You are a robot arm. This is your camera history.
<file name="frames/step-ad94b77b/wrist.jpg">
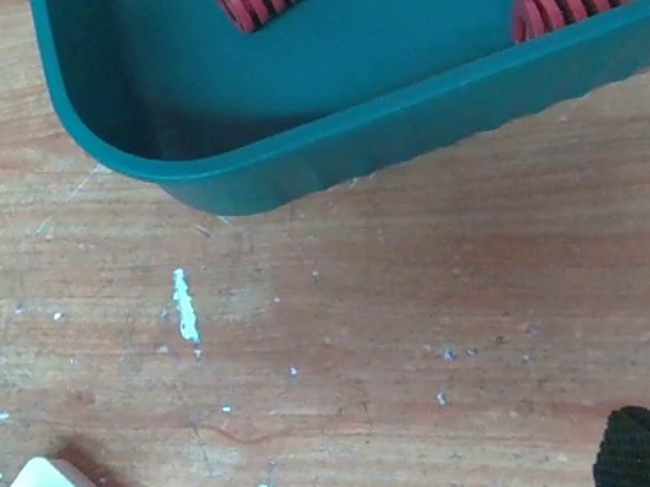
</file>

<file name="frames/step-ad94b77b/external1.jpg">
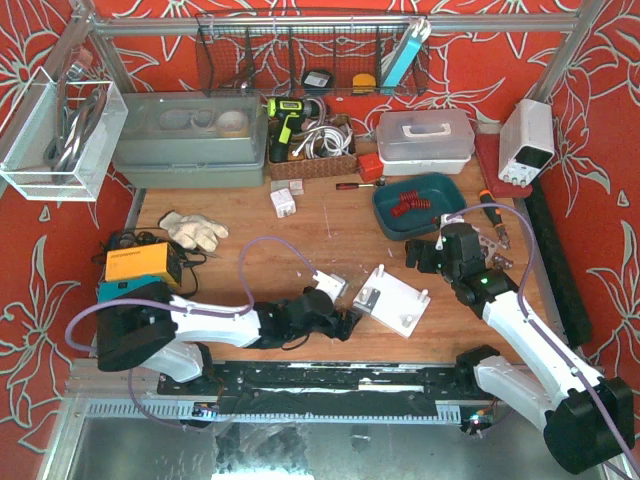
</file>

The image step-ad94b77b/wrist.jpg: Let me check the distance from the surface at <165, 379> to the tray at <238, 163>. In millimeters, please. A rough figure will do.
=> That's roughly 91 mm.
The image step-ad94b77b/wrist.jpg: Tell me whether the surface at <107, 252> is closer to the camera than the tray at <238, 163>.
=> No
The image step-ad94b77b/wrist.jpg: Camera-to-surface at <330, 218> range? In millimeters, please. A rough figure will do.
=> About 246 mm from the camera.
